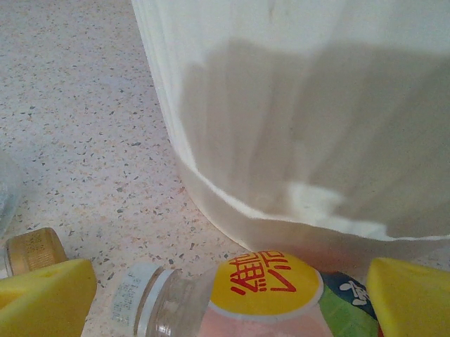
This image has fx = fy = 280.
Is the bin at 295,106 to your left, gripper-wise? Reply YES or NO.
NO

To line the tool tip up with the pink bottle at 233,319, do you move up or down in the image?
Down, as the camera sees it.

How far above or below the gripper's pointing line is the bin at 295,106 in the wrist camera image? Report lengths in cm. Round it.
6 cm up in the tool frame.

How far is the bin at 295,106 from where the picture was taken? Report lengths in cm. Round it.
The depth is 7 cm.

